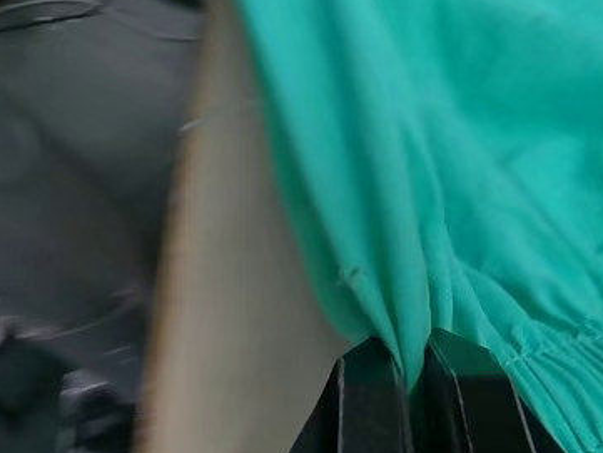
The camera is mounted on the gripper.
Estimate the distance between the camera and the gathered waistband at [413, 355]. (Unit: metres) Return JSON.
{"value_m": 0.085}
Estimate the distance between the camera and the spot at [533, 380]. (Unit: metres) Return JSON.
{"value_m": 0.104}
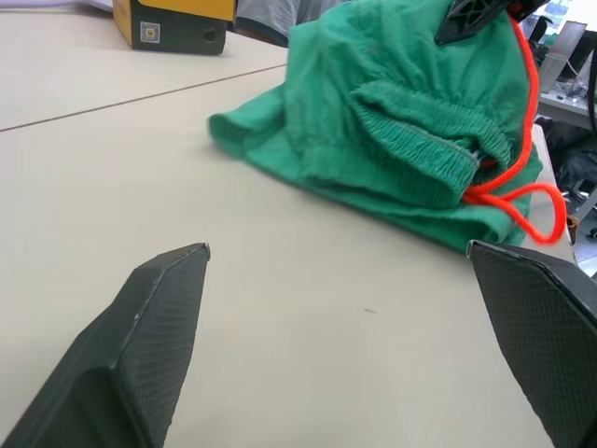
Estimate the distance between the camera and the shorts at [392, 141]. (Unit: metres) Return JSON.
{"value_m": 0.234}
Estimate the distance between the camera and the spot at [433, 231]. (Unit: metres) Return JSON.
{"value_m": 0.234}
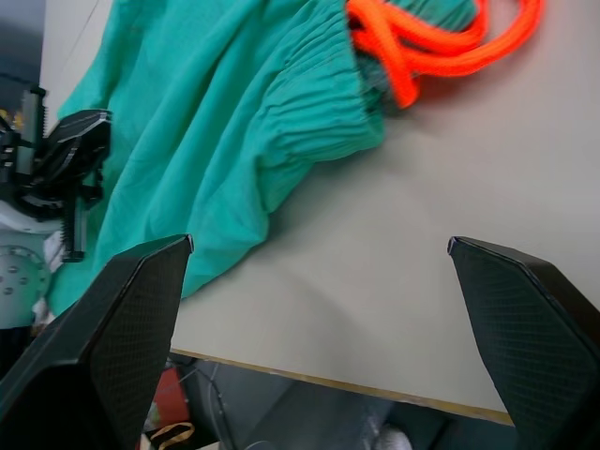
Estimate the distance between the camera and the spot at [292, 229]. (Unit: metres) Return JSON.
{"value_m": 0.161}
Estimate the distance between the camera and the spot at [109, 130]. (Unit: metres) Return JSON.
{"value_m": 0.212}
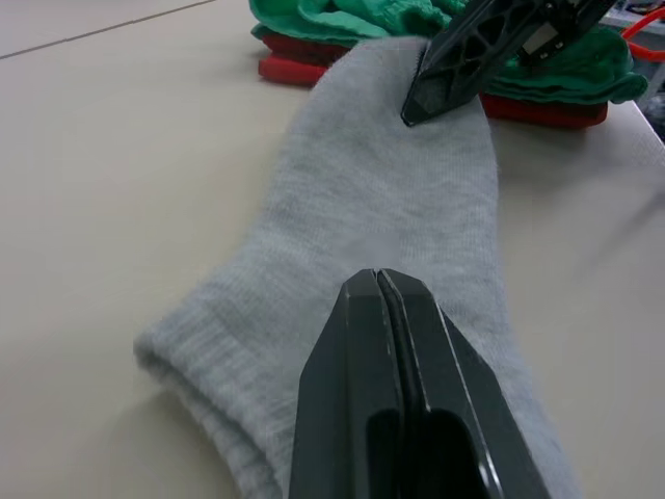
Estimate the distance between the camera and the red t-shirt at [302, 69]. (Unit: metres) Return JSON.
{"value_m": 0.243}
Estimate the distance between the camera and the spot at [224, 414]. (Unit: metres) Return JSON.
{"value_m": 0.078}
